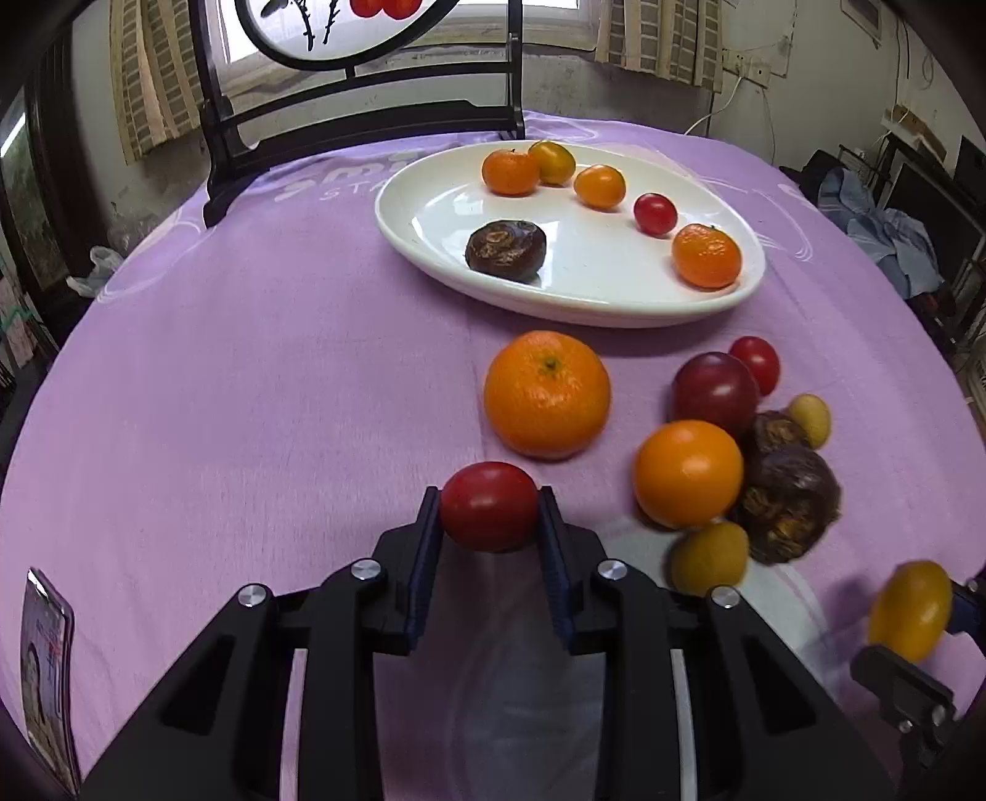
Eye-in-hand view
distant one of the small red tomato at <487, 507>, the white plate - The white plate
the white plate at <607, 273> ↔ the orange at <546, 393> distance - 11.9 centimeters
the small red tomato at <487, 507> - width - 2.9 centimeters
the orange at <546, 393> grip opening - 4.3 centimeters
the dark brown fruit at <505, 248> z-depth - 17.4 centimeters
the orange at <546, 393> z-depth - 11.8 centimeters
